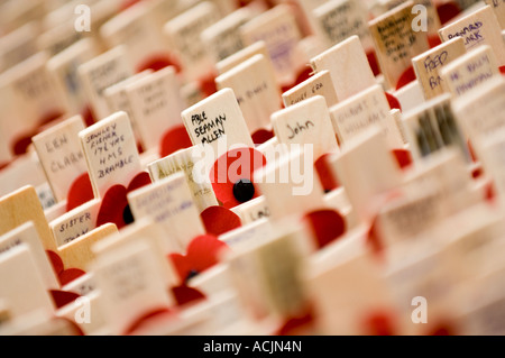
> What depth does the camera see the red poppy @ x=236, y=175 at? I need it in cm. Round it. Digits only.
65
> What depth does the camera see pixel x=82, y=251 at? I need it in cm. Round it. Digits only.
64
> What depth does the camera see the white marker card @ x=366, y=171 at? I need it in cm. Round it. Digits only.
55
> What depth does the camera see pixel x=427, y=31 at? I need it in cm. Round it. Digits only.
74
> What depth does the camera see pixel x=205, y=187 at? I need it in cm. Round it. Digits only.
66
> What depth does the camera see pixel x=122, y=218 at? I need it in cm. Round it. Digits only.
68
